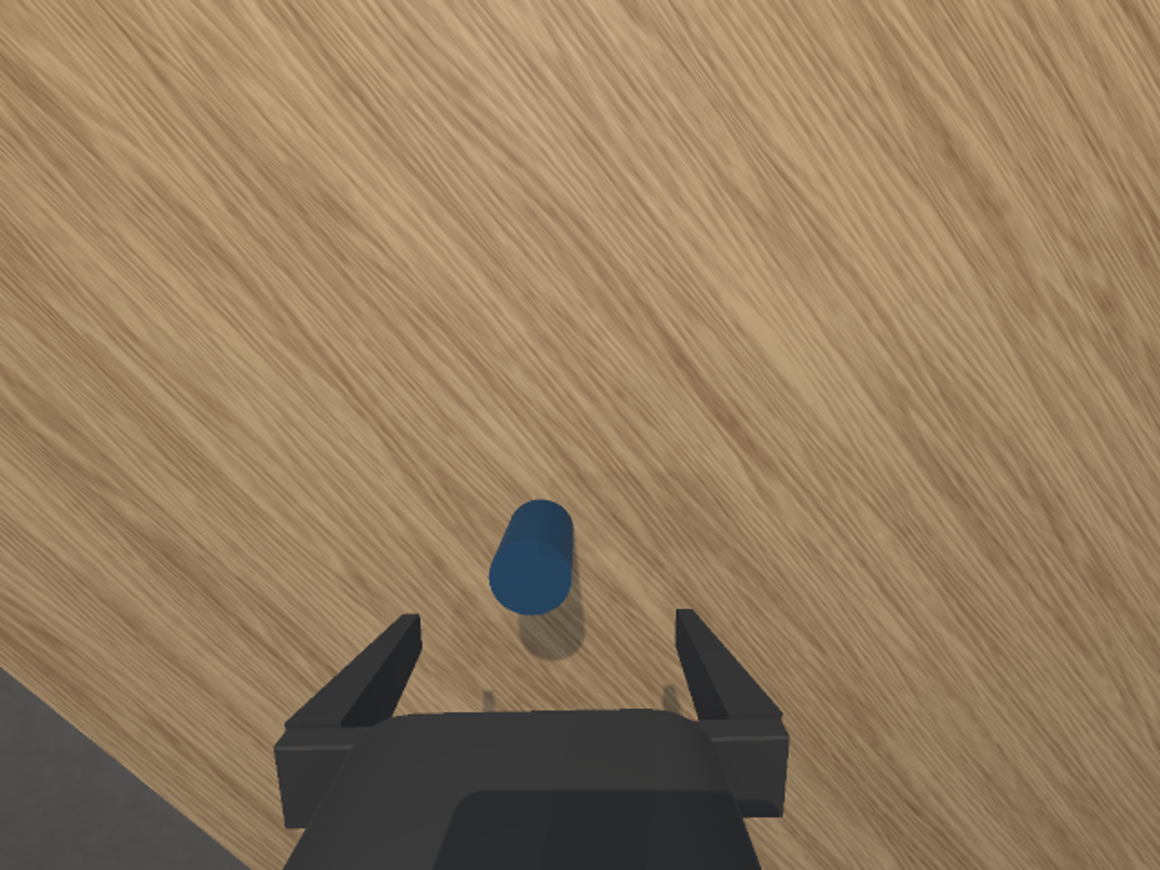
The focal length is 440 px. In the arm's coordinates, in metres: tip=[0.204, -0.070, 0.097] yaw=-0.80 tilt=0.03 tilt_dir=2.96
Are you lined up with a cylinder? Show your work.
Cylinder: pixel (533, 559)
Going straight down, the gripper lands at: (554, 584)
Error right in the picture ≈ -0.009 m
Error up in the picture ≈ 0.012 m
Picture right, in the arm's axes = (cos(yaw), sin(yaw)) = (cos(-0.80), sin(-0.80)) = (0.697, -0.717)
Picture up, in the arm's axes = (-sin(yaw), cos(yaw)) = (0.717, 0.697)
Move = error right × picture right + error up × picture up = -0.009 × (0.697, -0.717) + 0.012 × (0.717, 0.697) = (0.002, 0.015) m
New position = tip + move = (0.204, -0.070) + (0.002, 0.015) = (0.206, -0.055) m
Distance to move = √(0.002² + 0.015²) = 0.015 m
Lined up (within 0.02 m)? 0.015 < 0.02, so yes
